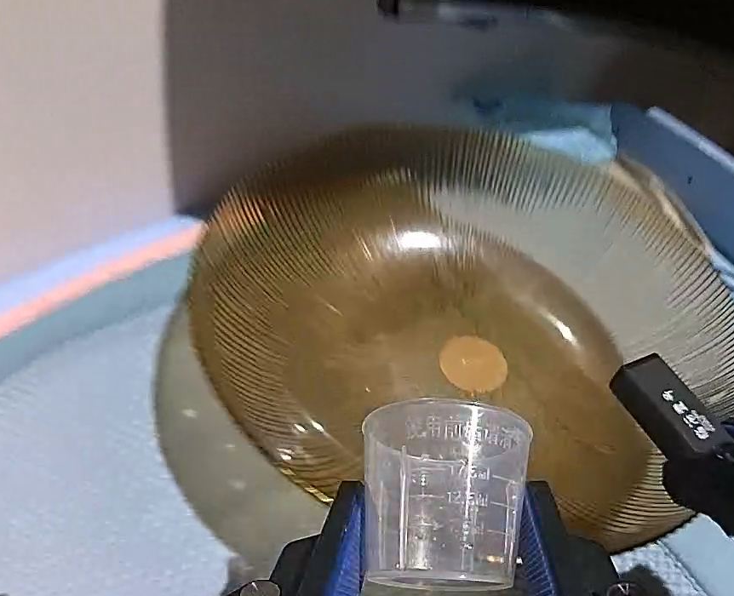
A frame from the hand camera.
closer to viewer the black box located at 673,407 vs the point at 349,144: the black box located at 673,407
distance between the black box located at 673,407 and the blue textured mat located at 89,441: 9.9 inches
the blue textured mat located at 89,441 distance to camera: 8.8 inches
nearest to cam (the point at 130,480|the point at 508,107): the point at 130,480
